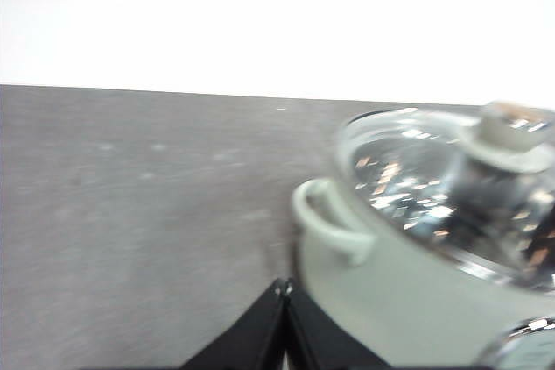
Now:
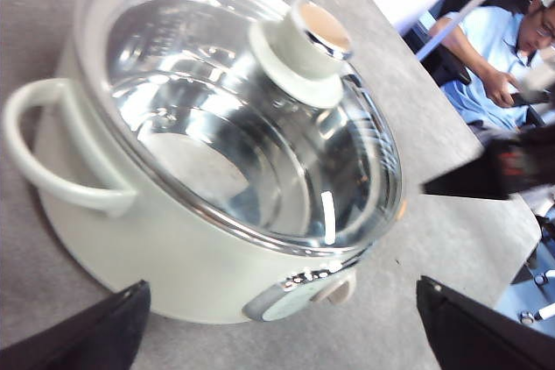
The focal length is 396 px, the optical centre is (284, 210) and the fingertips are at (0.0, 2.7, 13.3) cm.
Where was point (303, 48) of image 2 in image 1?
[504, 130]
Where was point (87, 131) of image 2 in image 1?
[343, 204]
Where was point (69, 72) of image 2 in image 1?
[329, 173]
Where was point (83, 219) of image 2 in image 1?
[332, 272]
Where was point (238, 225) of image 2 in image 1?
[468, 262]
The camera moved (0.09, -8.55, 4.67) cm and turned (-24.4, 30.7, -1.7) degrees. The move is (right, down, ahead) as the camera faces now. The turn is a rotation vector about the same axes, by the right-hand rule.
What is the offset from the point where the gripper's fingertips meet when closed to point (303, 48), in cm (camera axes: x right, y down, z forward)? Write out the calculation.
In image 1: (504, 130)
Lens distortion: small
With the camera's turn undone = (504, 130) rotated by (24.4, -30.7, 1.7) degrees = (291, -46)
Parallax in y = -46 - 48 = -94 px
Pixels from centre = -46 - 210 = -256 px
Depth = (focal length · move down - pixels from centre · move ahead) / parallax = (396 · (-8.55) - (-256) · 4.67) / (-94) = (-3385.8 - (-1195.52)) / (-94) = -2190.28 / (-94) = 23.3 cm
Right of the camera = (x - centre x) · depth / focal length = (303 - 284) · 23.3 / 396 = 1.1 cm
Down from the camera = (y - centre y) · depth / focal length = (48 - 210) · 23.3 / 396 = -9.5 cm
From the fingertips = (right, down, depth) - fingertips = (1.1, -9.5, 23.3) - (0.0, 2.7, 13.3) = (1.1, -12.2, 10.0) cm
Between the fingers? no
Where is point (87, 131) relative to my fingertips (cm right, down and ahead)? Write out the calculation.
In image 1: (343, 204)
Lens distortion: small
With the camera's turn undone = (343, 204) rotated by (24.4, -30.7, 1.7) degrees = (116, 10)
Parallax in y = 10 - 131 = -121 px
Pixels from centre = 10 - 210 = -200 px
Depth = (focal length · move down - pixels from centre · move ahead) / parallax = (396 · (-8.55) - (-200) · 4.67) / (-121) = (-3385.8 - (-934)) / (-121) = -2451.8 / (-121) = 20.3 cm
Right of the camera = (x - centre x) · depth / focal length = (87 - 284) · 20.3 / 396 = -10.1 cm
Down from the camera = (y - centre y) · depth / focal length = (131 - 210) · 20.3 / 396 = -4.0 cm
From the fingertips = (right, down, depth) - fingertips = (-10.1, -4.0, 20.3) - (0.0, 2.7, 13.3) = (-10.1, -6.7, 7.0) cm
Between the fingers? no
